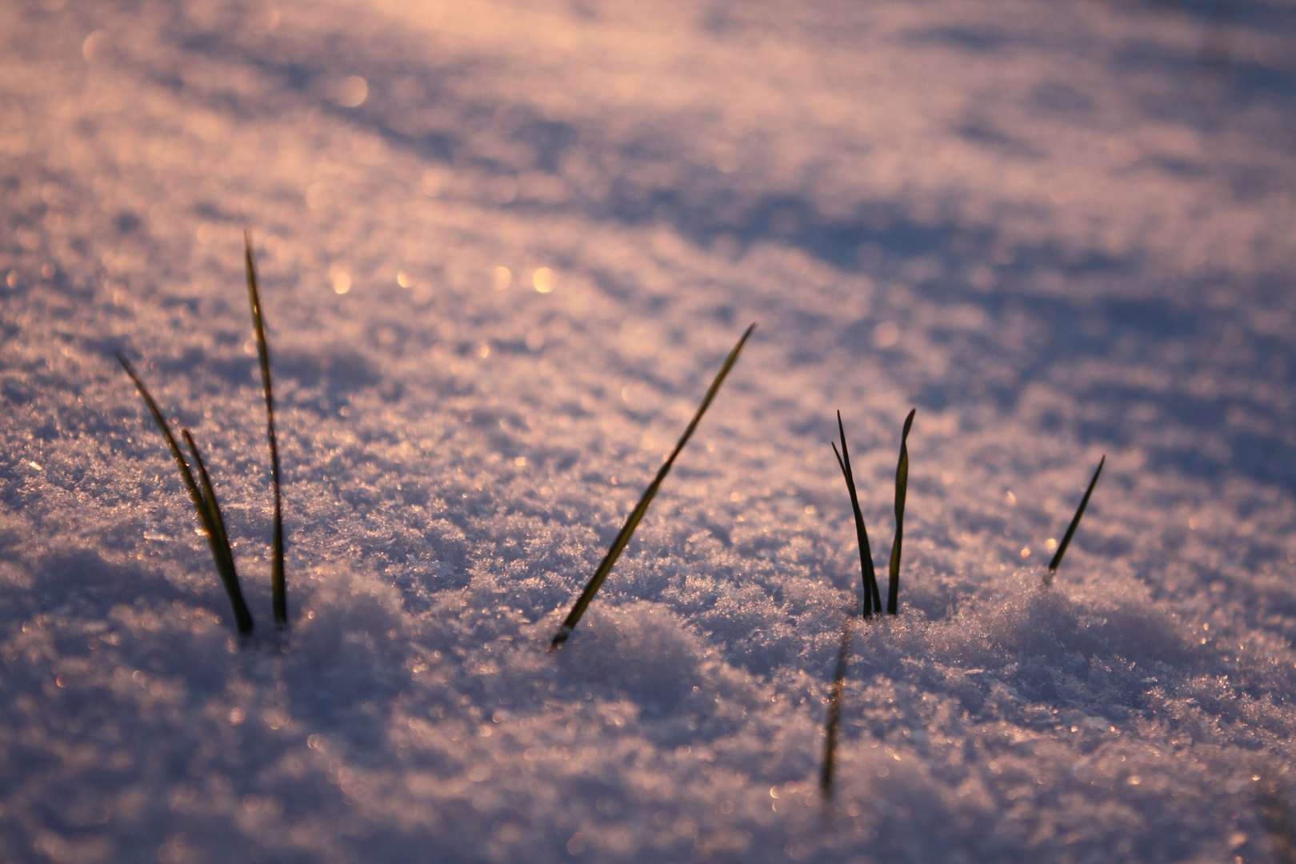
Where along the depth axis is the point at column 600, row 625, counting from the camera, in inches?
About 5.8 inches.
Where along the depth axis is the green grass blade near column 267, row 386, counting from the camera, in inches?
About 5.4 inches.
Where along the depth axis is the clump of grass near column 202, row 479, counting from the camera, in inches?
About 5.1 inches.
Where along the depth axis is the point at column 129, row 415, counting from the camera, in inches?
About 6.9 inches.
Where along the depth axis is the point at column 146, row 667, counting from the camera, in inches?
About 4.9 inches.
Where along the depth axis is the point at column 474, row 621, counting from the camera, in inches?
About 5.7 inches.
